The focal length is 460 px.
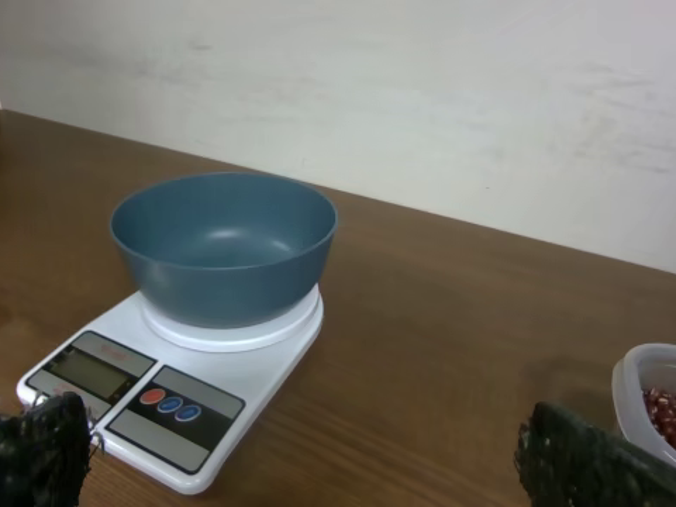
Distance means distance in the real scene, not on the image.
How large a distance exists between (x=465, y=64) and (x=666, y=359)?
1.269 ft

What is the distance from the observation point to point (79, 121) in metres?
0.836

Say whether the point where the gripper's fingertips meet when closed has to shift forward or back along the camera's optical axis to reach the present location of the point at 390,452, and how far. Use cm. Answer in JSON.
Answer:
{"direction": "forward", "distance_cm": 20.1}

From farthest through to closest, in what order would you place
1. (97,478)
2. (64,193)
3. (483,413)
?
1. (64,193)
2. (483,413)
3. (97,478)

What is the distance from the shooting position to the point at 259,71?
64.9 cm

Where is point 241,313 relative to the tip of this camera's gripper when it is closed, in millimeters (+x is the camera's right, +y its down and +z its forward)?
(-59, 5, 209)

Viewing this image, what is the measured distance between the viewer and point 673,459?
0.729 ft

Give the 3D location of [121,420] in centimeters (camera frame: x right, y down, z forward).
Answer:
(-13.3, 10.3, 27.3)

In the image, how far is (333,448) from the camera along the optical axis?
293mm

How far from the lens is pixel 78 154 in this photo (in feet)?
2.352

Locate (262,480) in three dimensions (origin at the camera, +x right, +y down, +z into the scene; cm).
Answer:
(-4.5, 13.5, 26.8)

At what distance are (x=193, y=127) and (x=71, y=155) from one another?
20.0cm

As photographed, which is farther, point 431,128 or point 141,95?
point 141,95

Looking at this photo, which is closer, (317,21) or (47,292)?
(47,292)

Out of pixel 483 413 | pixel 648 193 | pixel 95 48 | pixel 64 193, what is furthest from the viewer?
pixel 95 48

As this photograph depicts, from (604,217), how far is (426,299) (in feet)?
0.880

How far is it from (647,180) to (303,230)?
40.0 cm

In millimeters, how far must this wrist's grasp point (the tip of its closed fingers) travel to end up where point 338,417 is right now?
235

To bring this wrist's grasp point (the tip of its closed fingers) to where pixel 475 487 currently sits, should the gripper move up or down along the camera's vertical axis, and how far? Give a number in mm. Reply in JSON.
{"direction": "down", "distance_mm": 108}

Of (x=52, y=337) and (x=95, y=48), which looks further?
(x=95, y=48)

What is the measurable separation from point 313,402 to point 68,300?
0.242 metres

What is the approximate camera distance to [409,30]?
55.2cm

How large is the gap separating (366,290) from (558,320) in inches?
7.22

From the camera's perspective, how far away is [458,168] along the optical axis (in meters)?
0.601

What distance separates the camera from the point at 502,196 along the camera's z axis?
23.43 inches

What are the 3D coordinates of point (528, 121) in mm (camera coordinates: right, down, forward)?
(222, -154, 546)

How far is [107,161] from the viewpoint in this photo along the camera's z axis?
70.4 centimetres
